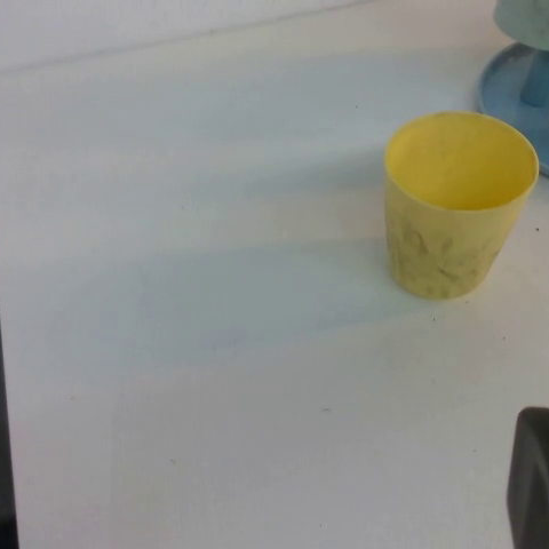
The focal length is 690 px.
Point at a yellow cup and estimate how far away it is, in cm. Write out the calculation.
Pixel: (462, 168)
Edge pixels: (460, 112), (463, 293)
Size in the image = sqrt((463 - 460)**2 + (293 - 112)**2) = 181 px
Real size ~ 10.2 cm
Depth = focal length * real size / size in the image = 690 * 10.2 / 181 = 38.9 cm
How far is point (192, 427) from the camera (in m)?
0.362
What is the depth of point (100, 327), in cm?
40.4
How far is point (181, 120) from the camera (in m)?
0.525
